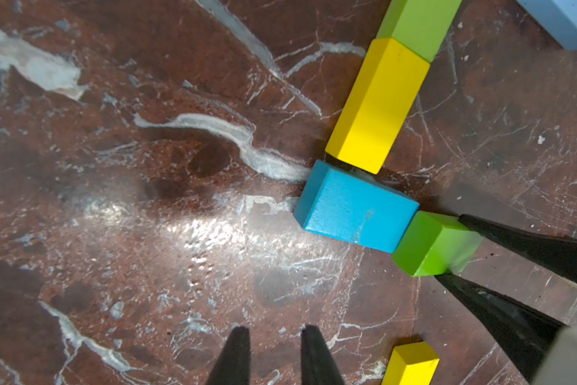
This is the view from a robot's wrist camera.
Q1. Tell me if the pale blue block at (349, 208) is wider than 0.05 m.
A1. No.

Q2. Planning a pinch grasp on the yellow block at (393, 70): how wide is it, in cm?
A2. 2.7 cm.

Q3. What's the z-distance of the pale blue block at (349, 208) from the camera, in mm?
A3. 133 mm.

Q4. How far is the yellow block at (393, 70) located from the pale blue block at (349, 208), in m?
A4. 0.059 m.

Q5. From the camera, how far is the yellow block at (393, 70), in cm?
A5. 11.8 cm.

